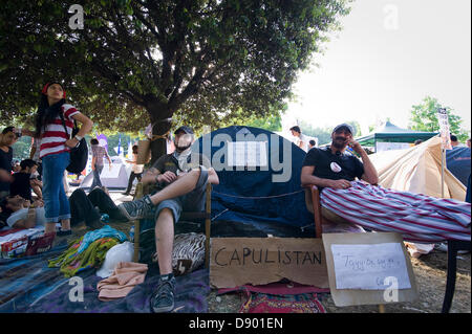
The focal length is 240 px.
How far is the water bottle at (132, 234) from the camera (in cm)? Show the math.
Edge pixels: (131, 225), (131, 241)
Physical size ≈ 16.2 cm
Size in pixels = 241 - 225 = 16 px
Distance from the camera = focal length * physical size / size in pixels = 240 * 16.2 / 16 = 243.0 cm
